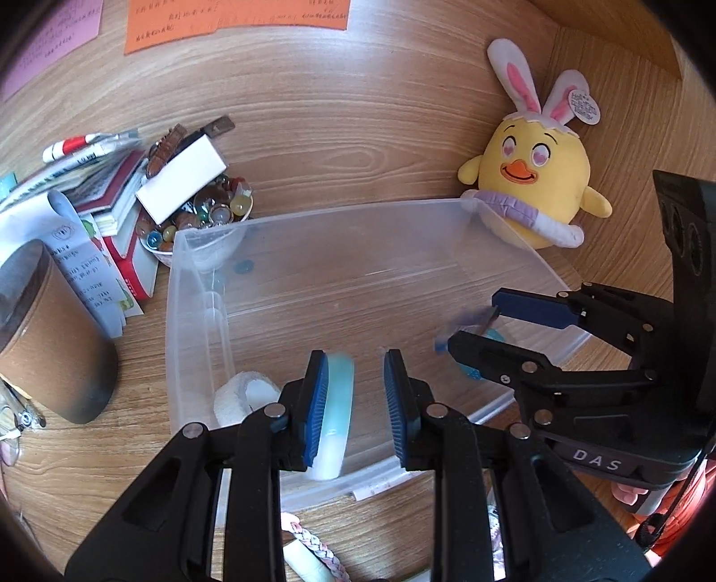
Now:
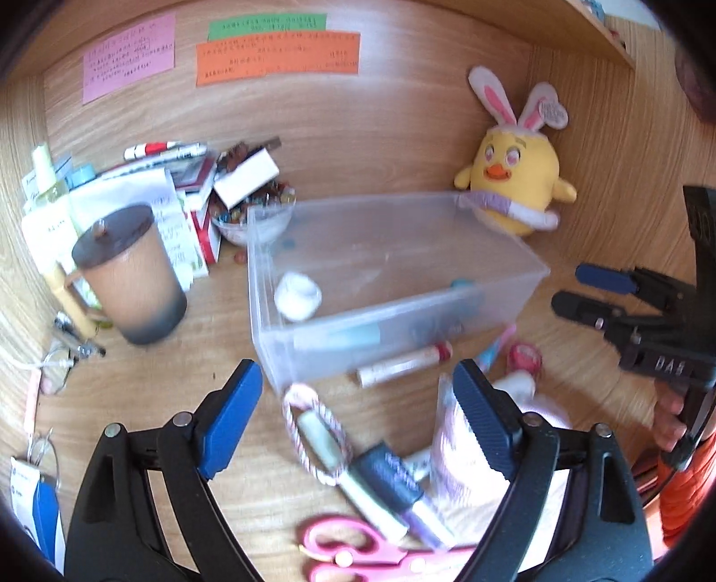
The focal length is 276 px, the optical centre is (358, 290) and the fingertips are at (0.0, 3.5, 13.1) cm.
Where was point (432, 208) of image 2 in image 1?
[436, 216]
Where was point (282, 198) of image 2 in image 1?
[233, 204]
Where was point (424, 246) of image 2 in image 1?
[426, 266]
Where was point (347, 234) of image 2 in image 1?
[322, 252]
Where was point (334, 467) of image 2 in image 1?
out of view
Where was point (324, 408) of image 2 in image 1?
[308, 532]
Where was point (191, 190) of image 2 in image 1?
[99, 210]
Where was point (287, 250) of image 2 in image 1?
[242, 276]
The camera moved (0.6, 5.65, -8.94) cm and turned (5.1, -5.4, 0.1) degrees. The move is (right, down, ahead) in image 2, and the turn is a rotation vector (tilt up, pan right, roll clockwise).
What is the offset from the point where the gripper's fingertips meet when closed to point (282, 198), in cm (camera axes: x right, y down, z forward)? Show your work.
Match in image 1: (233, 204)
Lens distortion: noticeable, but triangulation still works here
Without the rotation = (233, 204) rotated by (-5.1, 5.4, -0.1) degrees = (265, 233)
Parallax in y = 233 − 198 = 35 px
Pixels from centre = 233 − 290 = -57 px
Depth = (focal length × move down − pixels from centre × move ahead) / parallax = (276 × 5.65 − (-57) × (-8.94)) / 35 = (1559.4 − 509.58) / 35 = 1049.82 / 35 = 30.0 cm
Right of the camera ≈ -8.8 cm
Down from the camera ≈ -10.6 cm
From the fingertips = (right, down, depth) − fingertips = (-8.8, -10.6, 30.0) − (0.0, 3.5, 13.1) = (-8.8, -14.1, 16.9) cm
Is that point where the fingertips would close? no
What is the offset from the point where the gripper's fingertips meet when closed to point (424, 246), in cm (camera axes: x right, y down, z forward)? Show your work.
Match in image 1: (426, 266)
Lens distortion: small
Without the rotation = (426, 266) rotated by (-5.1, 5.4, -0.1) degrees = (454, 290)
Parallax in y = 290 − 246 = 44 px
Pixels from centre = 290 − 290 = 0 px
Depth = (focal length × move down − pixels from centre × move ahead) / parallax = (276 × 5.65 − 0 × (-8.94)) / 44 = (1559.4 − 0) / 44 = 1559.4 / 44 = 35.4 cm
Right of the camera ≈ 8.8 cm
Down from the camera ≈ -5.8 cm
From the fingertips = (right, down, depth) − fingertips = (8.8, -5.8, 35.4) − (0.0, 3.5, 13.1) = (8.8, -9.3, 22.3) cm
Is that point where the fingertips would close? no
